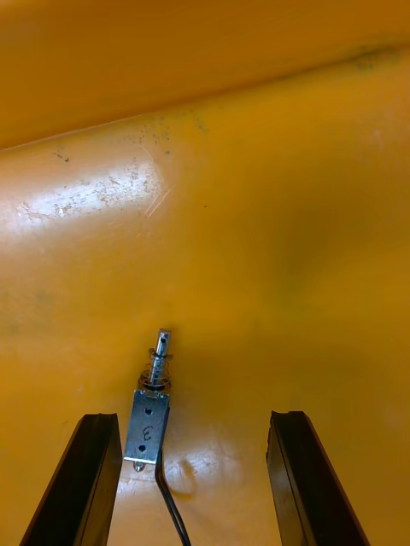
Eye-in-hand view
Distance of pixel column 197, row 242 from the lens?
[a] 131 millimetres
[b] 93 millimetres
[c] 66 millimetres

a

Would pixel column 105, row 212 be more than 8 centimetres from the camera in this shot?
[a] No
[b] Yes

b

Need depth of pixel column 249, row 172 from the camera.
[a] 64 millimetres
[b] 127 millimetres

b

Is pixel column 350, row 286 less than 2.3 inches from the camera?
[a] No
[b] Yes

a

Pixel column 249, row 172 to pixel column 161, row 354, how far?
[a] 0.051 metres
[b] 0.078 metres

b

